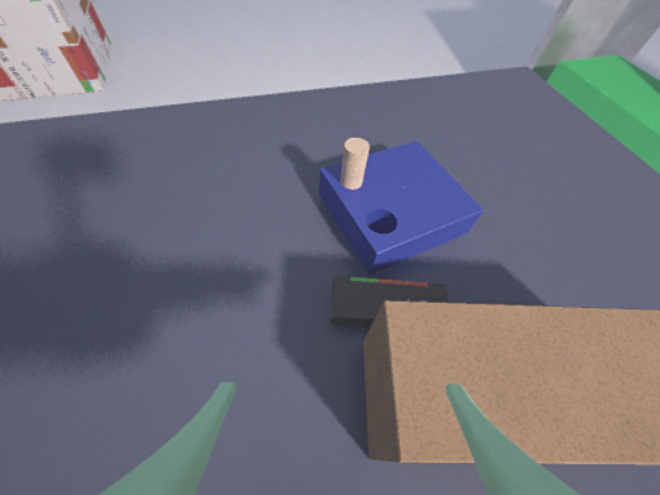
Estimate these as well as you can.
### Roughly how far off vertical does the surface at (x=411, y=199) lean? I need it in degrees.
90

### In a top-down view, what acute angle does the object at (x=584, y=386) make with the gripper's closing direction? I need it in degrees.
0

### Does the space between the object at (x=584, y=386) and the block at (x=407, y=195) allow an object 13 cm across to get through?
No.

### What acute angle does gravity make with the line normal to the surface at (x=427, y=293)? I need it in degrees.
0

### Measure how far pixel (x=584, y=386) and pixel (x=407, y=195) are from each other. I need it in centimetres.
19

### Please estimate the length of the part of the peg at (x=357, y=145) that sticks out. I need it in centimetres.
4

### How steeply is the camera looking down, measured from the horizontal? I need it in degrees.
56

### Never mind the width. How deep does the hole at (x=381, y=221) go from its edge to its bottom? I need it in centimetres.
3

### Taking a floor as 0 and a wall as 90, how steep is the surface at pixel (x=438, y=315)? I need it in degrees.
0

